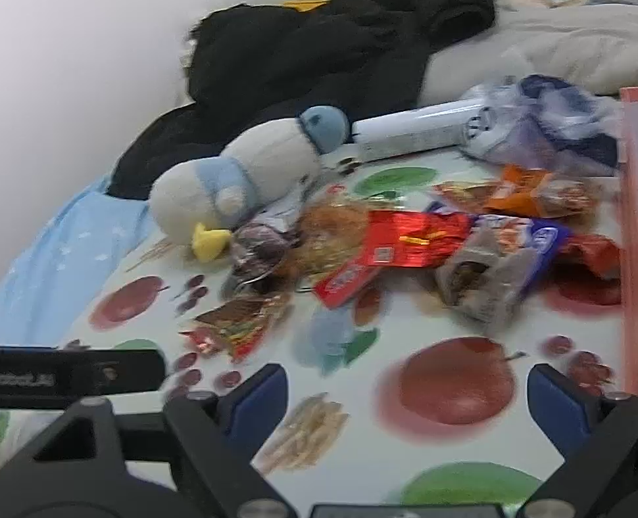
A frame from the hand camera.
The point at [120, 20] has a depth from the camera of 157.3 centimetres.
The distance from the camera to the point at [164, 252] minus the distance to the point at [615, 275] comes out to 28.6 centimetres.
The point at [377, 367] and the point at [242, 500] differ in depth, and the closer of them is the point at [242, 500].
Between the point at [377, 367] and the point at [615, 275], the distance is 20.8 centimetres.
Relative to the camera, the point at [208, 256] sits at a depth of 54.4 centimetres.
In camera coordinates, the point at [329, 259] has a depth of 48.9 centimetres.
